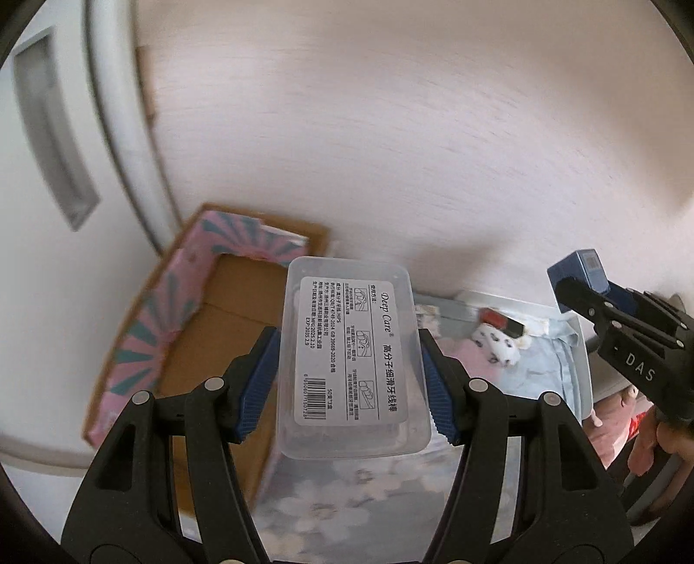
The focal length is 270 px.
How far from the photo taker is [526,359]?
33.2cm

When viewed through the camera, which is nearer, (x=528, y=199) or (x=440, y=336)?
(x=528, y=199)

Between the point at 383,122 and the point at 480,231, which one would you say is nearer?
the point at 383,122

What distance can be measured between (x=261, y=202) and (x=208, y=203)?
0.273 ft

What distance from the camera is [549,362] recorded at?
33.3 centimetres

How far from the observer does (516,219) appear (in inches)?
10.05

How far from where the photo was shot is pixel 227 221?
0.328 meters

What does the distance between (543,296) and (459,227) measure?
0.204 meters

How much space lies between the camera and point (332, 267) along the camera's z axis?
0.417 ft

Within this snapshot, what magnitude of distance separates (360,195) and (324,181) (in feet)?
0.140

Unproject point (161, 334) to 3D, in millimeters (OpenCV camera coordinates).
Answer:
(-232, 59, 275)

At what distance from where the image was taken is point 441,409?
0.077 meters

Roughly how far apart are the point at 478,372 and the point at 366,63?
37.0 centimetres

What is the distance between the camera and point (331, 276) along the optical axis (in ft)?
0.404

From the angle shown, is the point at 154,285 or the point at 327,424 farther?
the point at 154,285

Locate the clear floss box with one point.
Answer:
(351, 360)

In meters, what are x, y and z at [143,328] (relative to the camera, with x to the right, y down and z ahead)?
(-0.234, 0.048, 0.242)

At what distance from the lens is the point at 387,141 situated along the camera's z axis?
0.224 m
